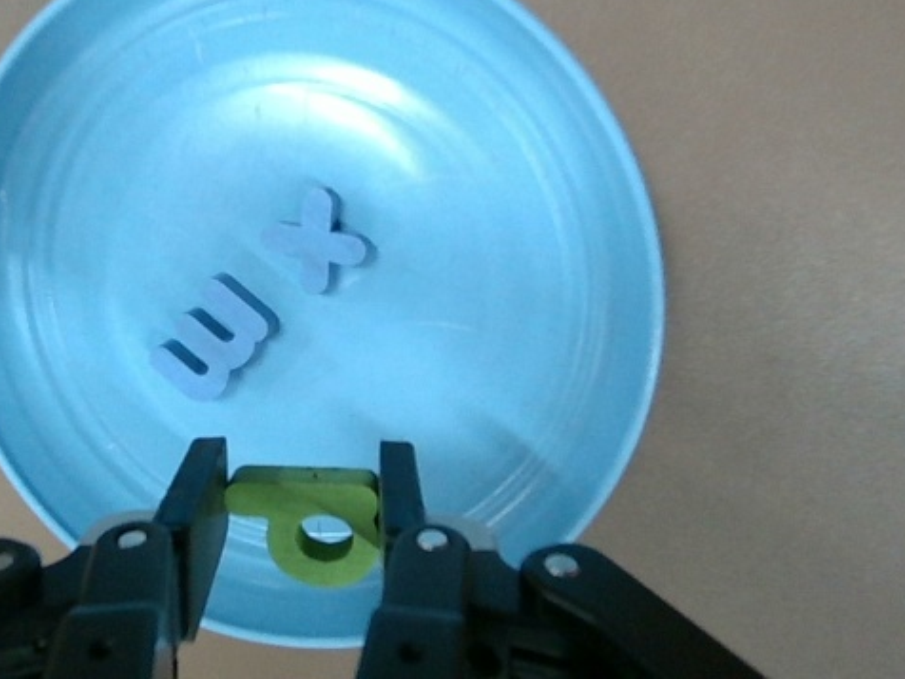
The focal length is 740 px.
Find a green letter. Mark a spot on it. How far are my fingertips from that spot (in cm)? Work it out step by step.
Where the fingertips would meet: at (300, 509), depth ≈ 16.4 cm
Green letter: at (307, 514), depth ≈ 14.3 cm
Ahead = object depth − fingertip depth = 14.3 − 16.4 = -2.1 cm
Right of the fingertips ≈ 0.3 cm
Down from the fingertips ≈ -0.7 cm
Distance = √(ahead² + right² + down²) = √((-2.1)² + 0.3² + (-0.7)²) = 2.2 cm
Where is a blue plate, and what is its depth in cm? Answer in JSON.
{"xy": [77, 92], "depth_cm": 20.8}
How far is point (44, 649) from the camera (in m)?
0.105
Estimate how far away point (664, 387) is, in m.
0.205
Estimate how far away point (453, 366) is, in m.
0.210
